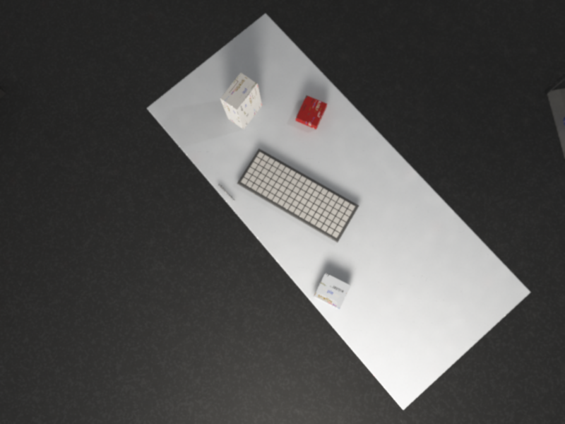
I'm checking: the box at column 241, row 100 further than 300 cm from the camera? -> Nope
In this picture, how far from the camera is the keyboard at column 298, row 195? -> 145 cm
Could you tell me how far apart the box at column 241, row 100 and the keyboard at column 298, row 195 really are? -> 33 cm
